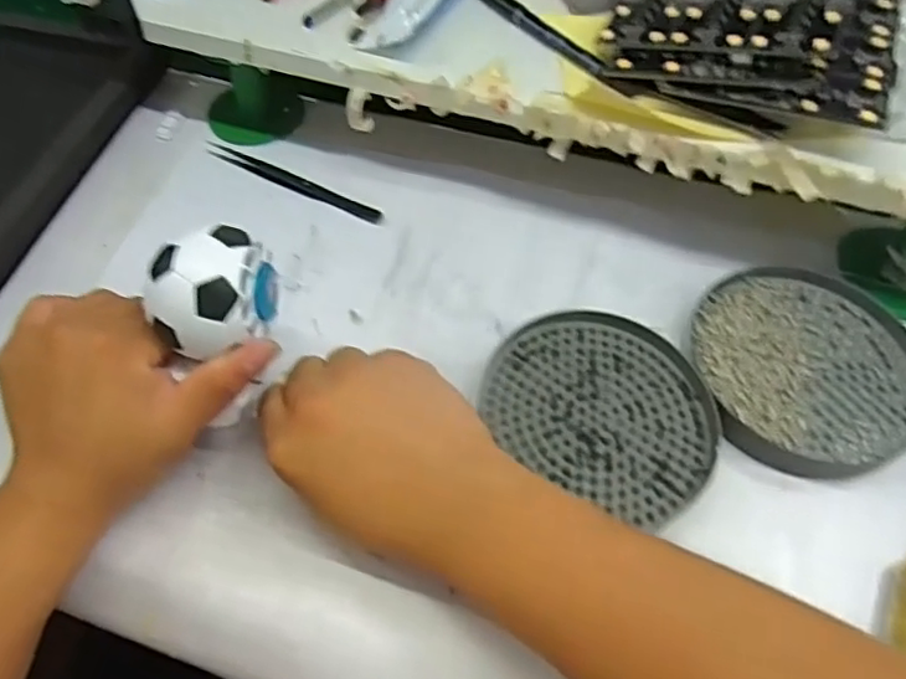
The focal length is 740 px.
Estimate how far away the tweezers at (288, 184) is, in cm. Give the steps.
Edge pixels: (210, 146), (381, 220)
Actual span parallel to the image plane ≈ 12.3 cm
Span in the image = √((381 − 210)² + (220 − 146)²) = 186 px
Distance from the camera = focal length × actual span / span in the image = 740 × 12.3 / 186 = 48.9 cm
